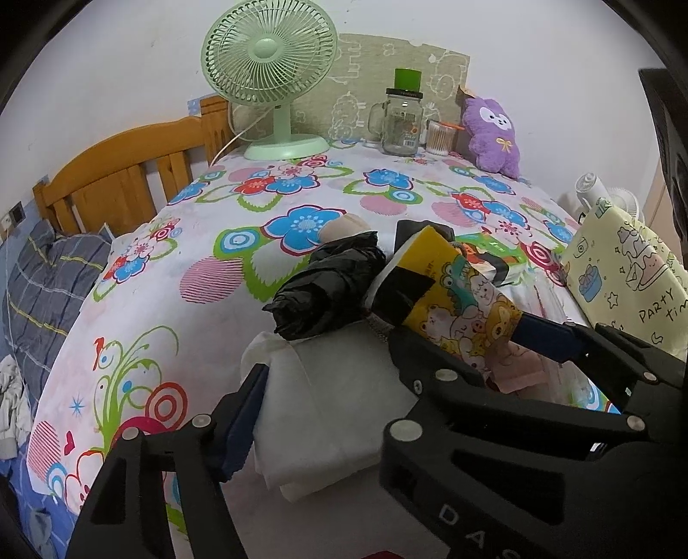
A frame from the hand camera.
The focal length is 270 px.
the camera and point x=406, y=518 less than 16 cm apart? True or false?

true

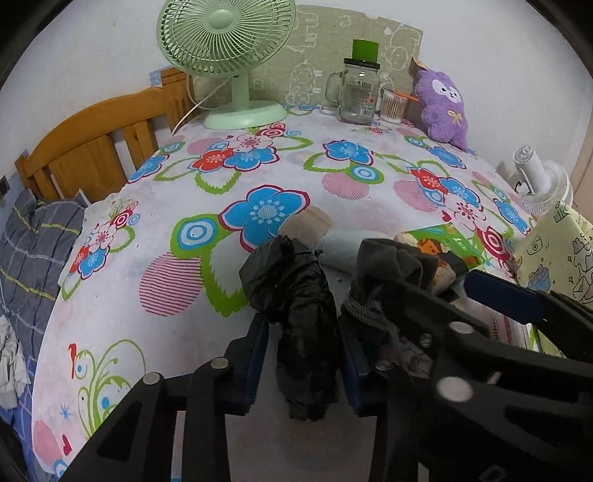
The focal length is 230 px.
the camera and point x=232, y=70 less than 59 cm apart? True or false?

true

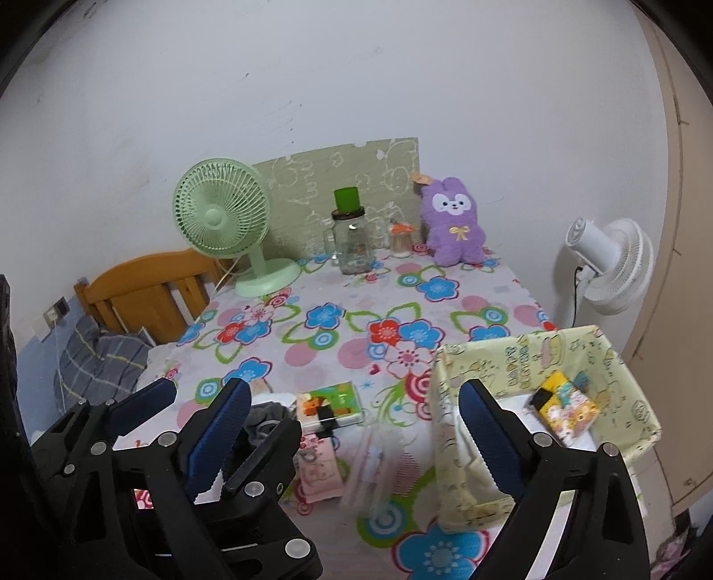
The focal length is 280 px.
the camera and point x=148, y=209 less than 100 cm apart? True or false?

true

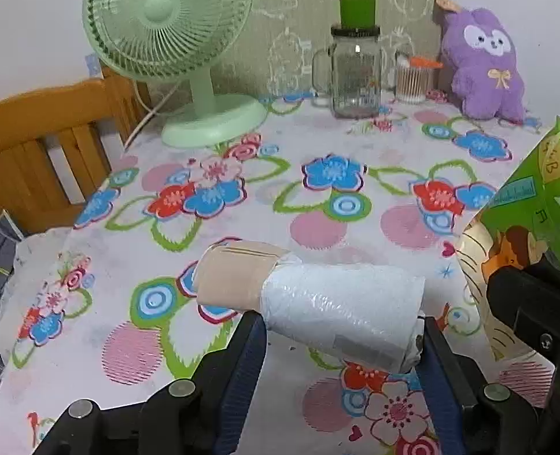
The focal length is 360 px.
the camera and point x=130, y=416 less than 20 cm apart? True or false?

true

